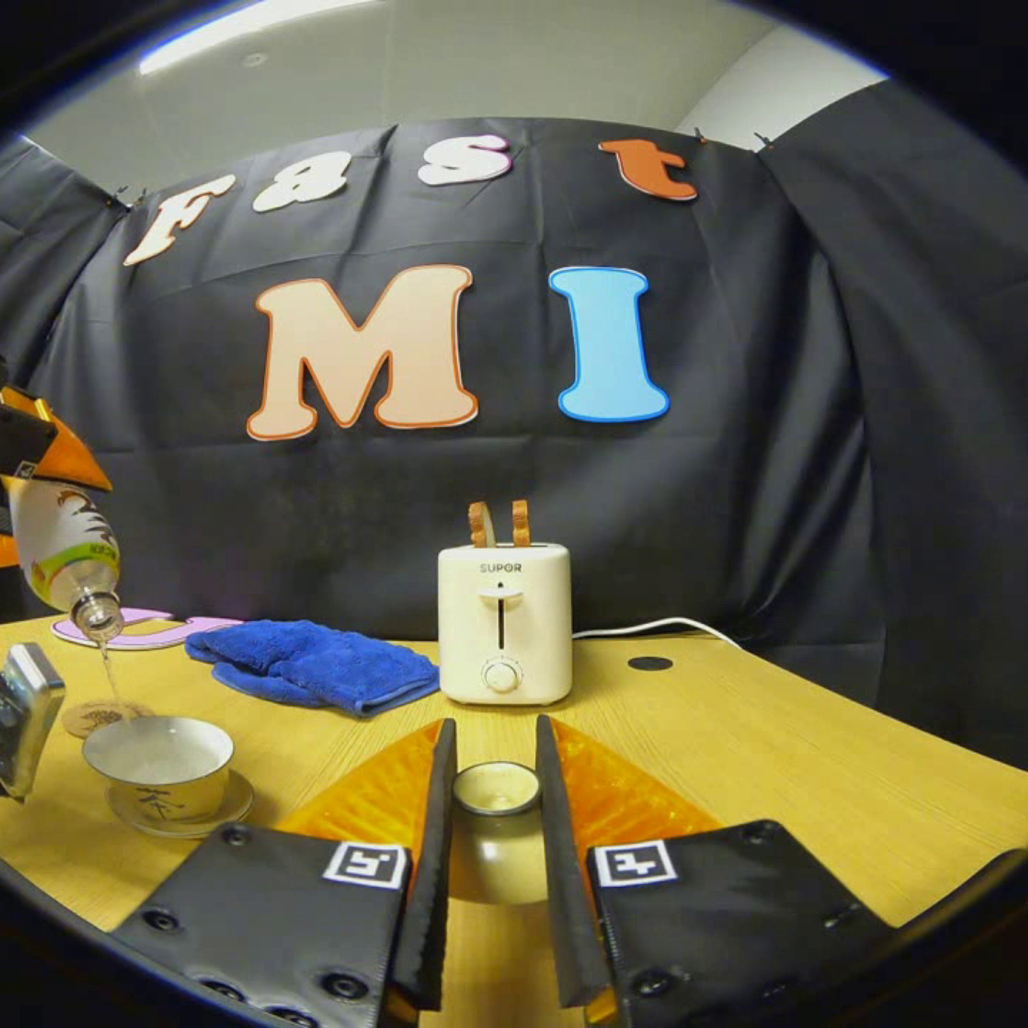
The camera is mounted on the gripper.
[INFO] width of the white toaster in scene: 13 cm.
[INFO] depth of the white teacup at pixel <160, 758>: 17 cm.
